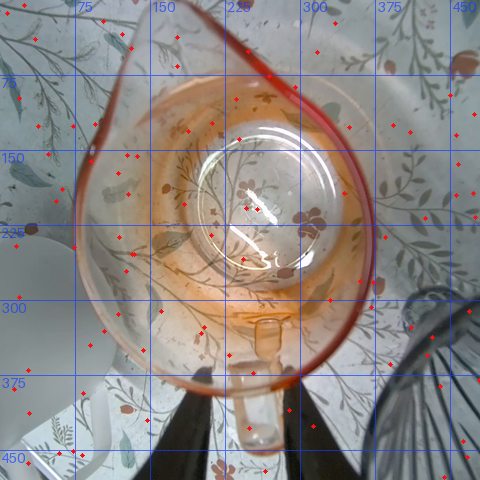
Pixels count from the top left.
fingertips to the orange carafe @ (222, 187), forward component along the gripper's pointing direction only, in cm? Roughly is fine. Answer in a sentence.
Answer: In the pointing direction, the distance still to close between the jaws and the orange carafe @ (222, 187) is 8 cm.
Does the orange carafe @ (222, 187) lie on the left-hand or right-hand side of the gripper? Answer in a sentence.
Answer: With respect to the fingers, the orange carafe @ (222, 187) is located on the left.
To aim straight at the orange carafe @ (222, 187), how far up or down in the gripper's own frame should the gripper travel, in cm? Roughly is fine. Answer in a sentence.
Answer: In the gripper frame, the orange carafe @ (222, 187)'s up/down displacement from the approach line is 4 cm up.
